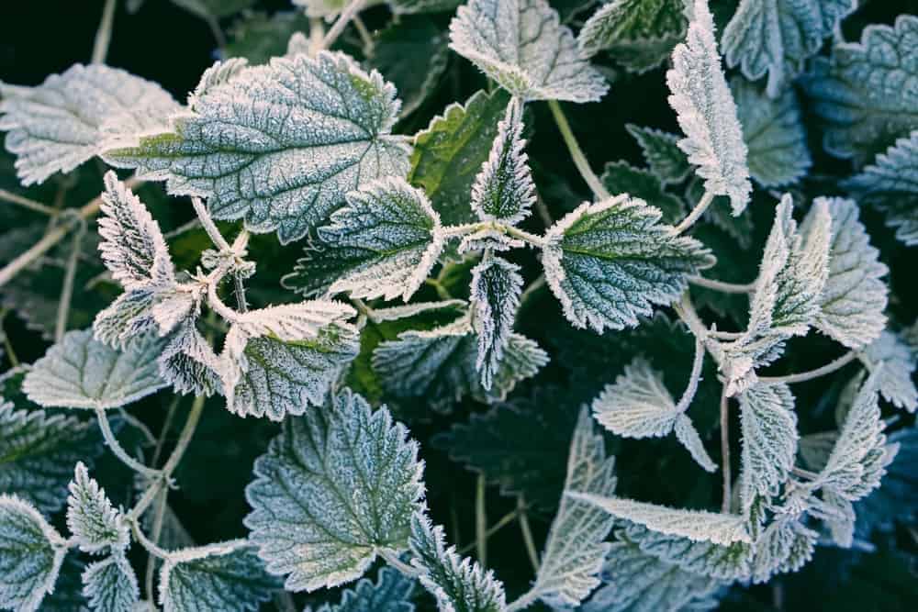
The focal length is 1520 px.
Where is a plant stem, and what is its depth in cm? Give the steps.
Location: (576, 151)
Endpoints: (549, 100), (602, 199)
Size in the image = √((602 − 549)² + (199 − 100)²) = 112 px
True size ≈ 2.4 cm
Distance from the camera = focal length × true size ÷ size in the image = 1520 × 2.4 ÷ 112 = 32.6 cm
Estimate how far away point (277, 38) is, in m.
0.37
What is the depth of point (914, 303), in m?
0.36
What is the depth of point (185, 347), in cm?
28.9
